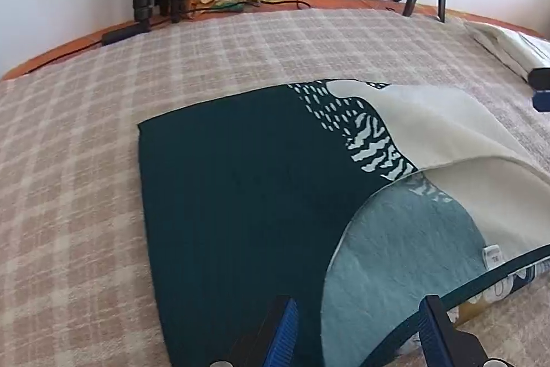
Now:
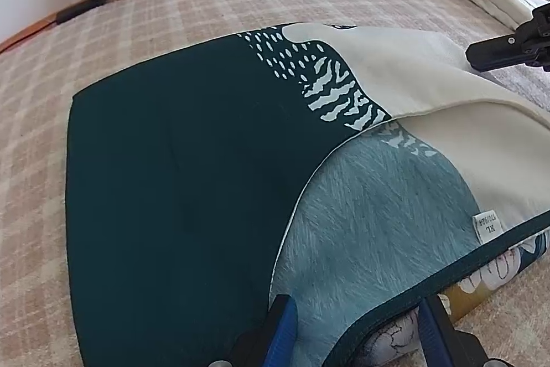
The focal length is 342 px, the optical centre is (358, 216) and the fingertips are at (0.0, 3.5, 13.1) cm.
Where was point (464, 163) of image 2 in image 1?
[474, 208]
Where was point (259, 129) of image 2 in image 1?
[315, 173]
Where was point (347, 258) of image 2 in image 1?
[385, 276]
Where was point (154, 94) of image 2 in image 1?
[220, 134]
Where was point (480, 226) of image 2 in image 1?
[487, 256]
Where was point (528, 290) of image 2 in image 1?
[517, 310]
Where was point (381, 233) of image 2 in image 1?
[411, 259]
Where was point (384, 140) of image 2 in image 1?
[411, 189]
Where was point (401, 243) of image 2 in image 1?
[427, 266]
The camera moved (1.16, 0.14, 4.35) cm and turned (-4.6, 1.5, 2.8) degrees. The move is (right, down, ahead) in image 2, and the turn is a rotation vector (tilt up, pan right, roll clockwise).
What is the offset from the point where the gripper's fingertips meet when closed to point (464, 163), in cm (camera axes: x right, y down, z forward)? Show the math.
Match in image 1: (474, 208)
Lens distortion: too large to triangulate
Depth by eye ≈ 15.6 cm
Right of the camera ≈ 5.1 cm
Down from the camera ≈ -2.5 cm
From the fingertips = (right, down, depth) − fingertips = (5.1, -2.5, 15.6) − (0.0, 3.5, 13.1) = (5.1, -6.0, 2.5) cm
Between the fingers? no
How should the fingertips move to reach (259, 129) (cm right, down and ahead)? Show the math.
Match in image 1: (315, 173)
Lens distortion: too large to triangulate
Depth by eye ≈ 14.6 cm
Right of the camera ≈ -4.4 cm
Down from the camera ≈ -3.9 cm
From the fingertips = (right, down, depth) − fingertips = (-4.4, -3.9, 14.6) − (0.0, 3.5, 13.1) = (-4.4, -7.4, 1.5) cm
Between the fingers? no
